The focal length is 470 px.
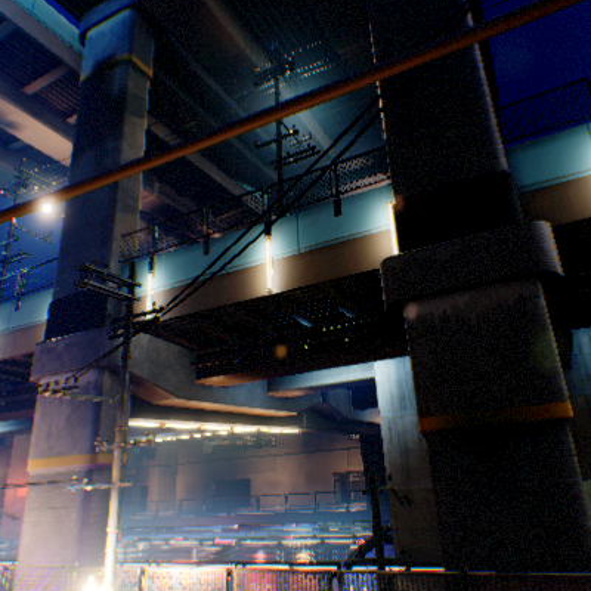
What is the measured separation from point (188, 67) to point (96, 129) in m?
6.61

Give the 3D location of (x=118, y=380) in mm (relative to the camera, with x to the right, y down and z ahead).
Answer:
(-6105, 2955, 17164)

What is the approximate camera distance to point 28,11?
2374cm

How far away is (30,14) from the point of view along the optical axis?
78.0 feet

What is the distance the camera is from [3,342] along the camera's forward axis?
21.1 metres

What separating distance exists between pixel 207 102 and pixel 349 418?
22.1 metres

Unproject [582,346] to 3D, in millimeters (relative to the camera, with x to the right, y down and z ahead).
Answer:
(11322, 1987, 17762)

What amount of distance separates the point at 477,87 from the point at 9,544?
37416 mm

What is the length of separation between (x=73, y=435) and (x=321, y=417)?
61.1 feet

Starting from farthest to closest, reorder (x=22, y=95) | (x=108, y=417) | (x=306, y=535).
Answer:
1. (x=306, y=535)
2. (x=22, y=95)
3. (x=108, y=417)

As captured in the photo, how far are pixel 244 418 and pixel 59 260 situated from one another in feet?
37.5

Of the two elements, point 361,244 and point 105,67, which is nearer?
point 361,244

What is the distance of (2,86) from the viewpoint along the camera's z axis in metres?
25.7

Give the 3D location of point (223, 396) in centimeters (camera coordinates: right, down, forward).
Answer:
(-306, 443, 2121)

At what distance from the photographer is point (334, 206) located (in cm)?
1456

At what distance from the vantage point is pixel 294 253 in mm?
14890

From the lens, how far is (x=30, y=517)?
1640 cm

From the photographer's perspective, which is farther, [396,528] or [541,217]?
[396,528]

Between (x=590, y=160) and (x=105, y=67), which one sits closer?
(x=590, y=160)

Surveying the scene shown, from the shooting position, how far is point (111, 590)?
1045 cm

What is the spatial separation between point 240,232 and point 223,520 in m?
28.8

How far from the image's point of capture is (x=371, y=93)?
2719 cm

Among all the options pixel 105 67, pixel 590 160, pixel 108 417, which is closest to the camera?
pixel 590 160
